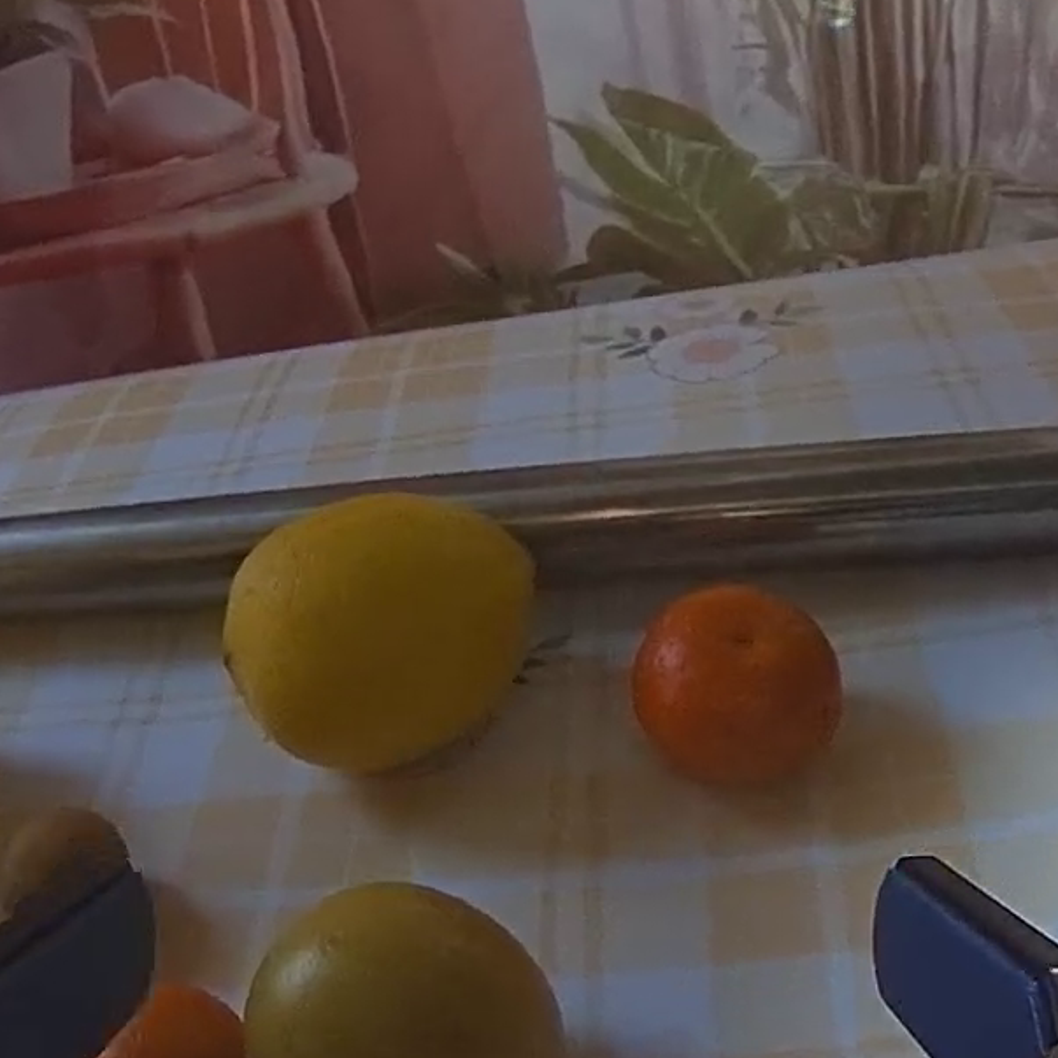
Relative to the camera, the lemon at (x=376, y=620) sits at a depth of 9.5 inches.
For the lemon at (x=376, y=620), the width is 2.3 inches.
